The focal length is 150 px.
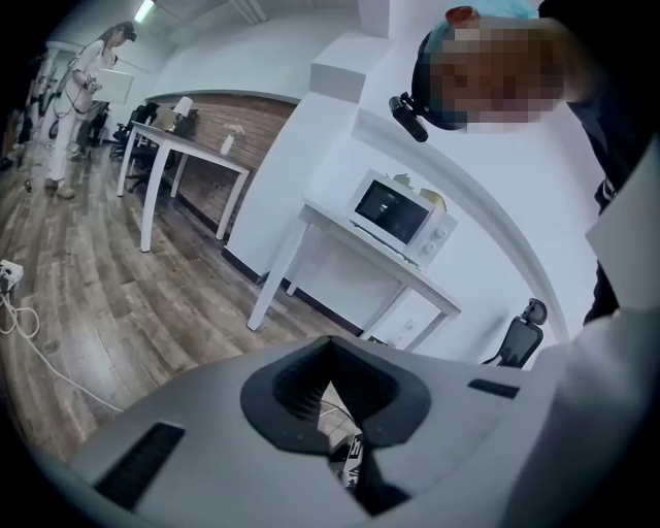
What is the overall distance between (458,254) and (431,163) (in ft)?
2.273

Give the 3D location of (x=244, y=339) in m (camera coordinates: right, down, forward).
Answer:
(-0.450, 0.419, 0.722)

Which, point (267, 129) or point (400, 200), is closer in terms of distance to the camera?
point (400, 200)

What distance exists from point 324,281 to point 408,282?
75.4 cm

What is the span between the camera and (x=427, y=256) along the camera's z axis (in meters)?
0.558

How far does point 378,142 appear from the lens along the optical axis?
928 mm

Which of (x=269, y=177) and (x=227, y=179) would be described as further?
(x=227, y=179)

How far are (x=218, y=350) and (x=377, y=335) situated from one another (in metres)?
1.159

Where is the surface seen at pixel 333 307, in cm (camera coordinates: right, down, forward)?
(3.9, 38.1, 125.2)

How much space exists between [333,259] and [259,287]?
61.9cm

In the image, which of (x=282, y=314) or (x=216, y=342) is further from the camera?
(x=282, y=314)

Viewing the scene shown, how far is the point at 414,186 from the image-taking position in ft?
3.097

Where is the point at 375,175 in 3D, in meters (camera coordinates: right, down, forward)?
(0.201, -0.369, 0.599)

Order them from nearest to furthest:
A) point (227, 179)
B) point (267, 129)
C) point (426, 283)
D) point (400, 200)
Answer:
point (426, 283) → point (400, 200) → point (267, 129) → point (227, 179)

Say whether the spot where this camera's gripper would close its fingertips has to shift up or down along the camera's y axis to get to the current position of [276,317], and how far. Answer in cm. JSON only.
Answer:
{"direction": "down", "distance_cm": 32.3}

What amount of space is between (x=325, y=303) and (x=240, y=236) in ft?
2.844

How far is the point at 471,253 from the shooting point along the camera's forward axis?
93.6 cm

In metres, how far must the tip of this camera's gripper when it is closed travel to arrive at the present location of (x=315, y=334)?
1.042

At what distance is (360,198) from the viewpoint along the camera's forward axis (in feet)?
2.092

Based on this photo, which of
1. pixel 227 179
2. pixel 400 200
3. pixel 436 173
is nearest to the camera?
pixel 400 200

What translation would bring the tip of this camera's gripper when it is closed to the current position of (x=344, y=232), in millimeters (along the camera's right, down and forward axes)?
(50, -160, 445)

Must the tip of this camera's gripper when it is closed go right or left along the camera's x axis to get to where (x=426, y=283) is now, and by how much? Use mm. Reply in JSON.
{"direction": "right", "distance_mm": 348}

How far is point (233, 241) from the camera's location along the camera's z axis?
113.3cm

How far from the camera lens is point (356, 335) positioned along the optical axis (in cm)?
125.1

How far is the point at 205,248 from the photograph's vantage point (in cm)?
113.0

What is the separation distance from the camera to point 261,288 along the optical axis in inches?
45.33

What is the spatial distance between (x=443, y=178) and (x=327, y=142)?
848mm
